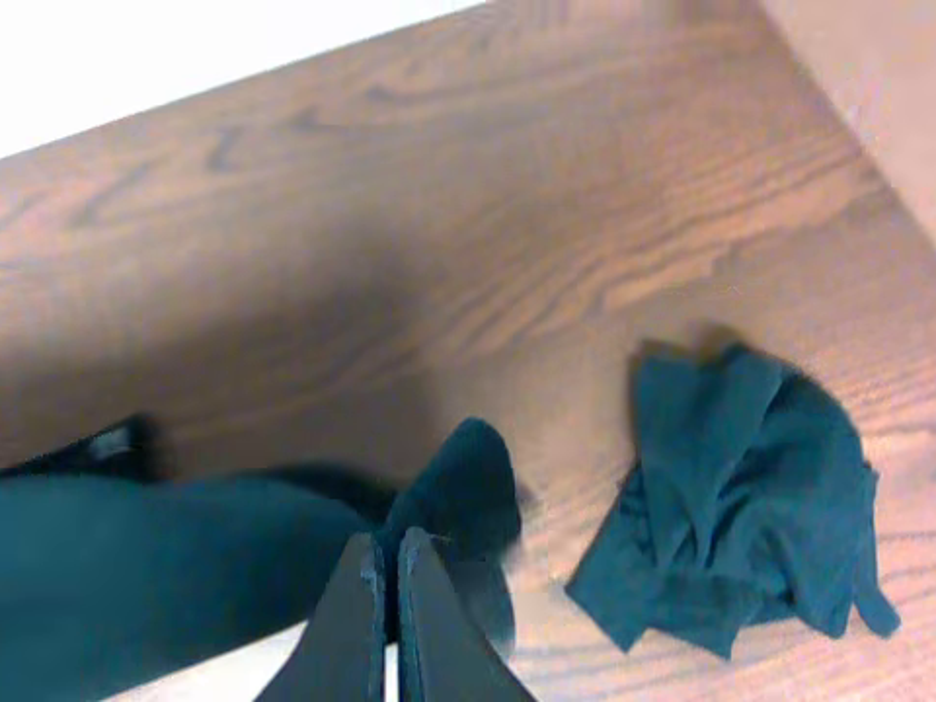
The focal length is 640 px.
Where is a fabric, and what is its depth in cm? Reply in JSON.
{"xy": [732, 548], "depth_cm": 40.0}
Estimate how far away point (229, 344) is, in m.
0.539
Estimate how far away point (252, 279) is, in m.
0.556
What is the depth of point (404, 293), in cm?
54.1
